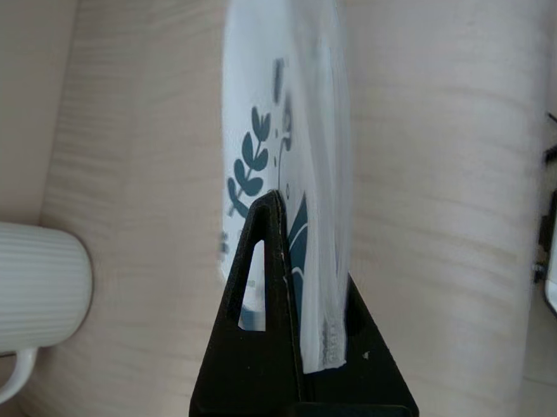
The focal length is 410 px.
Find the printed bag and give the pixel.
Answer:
(284, 145)

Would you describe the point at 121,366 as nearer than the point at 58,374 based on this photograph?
Yes

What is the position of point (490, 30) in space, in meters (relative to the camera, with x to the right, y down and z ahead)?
(0.101, -0.085, 0.207)

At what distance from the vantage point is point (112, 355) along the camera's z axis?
0.285 meters

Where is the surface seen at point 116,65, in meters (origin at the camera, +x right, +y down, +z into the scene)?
(-0.135, -0.118, 0.333)

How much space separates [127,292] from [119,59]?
190 mm

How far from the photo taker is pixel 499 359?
7.56 inches

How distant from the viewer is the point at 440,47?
21.5cm

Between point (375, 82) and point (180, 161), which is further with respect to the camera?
point (180, 161)

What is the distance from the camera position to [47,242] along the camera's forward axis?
0.941 feet

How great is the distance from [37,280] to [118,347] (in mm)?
73

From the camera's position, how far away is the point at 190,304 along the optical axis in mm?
260

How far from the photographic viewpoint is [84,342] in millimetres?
302

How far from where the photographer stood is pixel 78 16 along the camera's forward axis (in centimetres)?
37.0

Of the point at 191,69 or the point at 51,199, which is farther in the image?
the point at 51,199

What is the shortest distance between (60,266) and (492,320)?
10.58 inches

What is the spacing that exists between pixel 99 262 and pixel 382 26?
0.252 meters

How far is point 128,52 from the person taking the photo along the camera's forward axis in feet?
1.074
